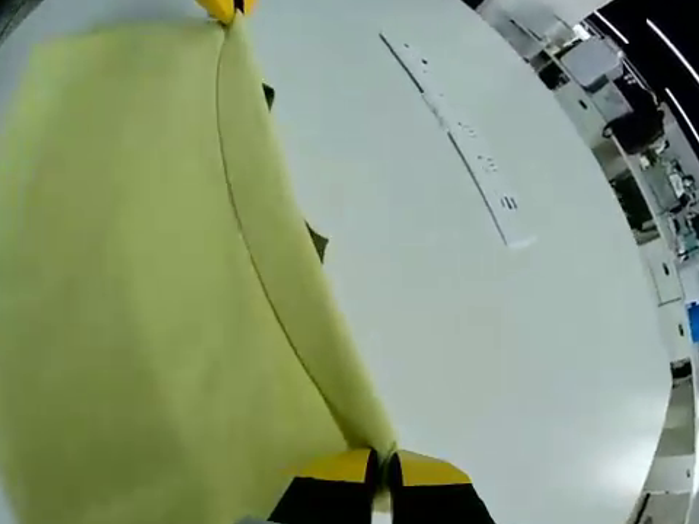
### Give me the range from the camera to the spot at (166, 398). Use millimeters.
That's 92 mm.

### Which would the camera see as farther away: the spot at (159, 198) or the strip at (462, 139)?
I think the strip at (462, 139).

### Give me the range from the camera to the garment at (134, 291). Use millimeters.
I'd estimate 101 mm.

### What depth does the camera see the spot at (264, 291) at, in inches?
About 5.0 in from the camera.

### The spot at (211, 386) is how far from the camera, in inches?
4.0 in or so.

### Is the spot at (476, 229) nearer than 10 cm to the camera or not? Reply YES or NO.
NO

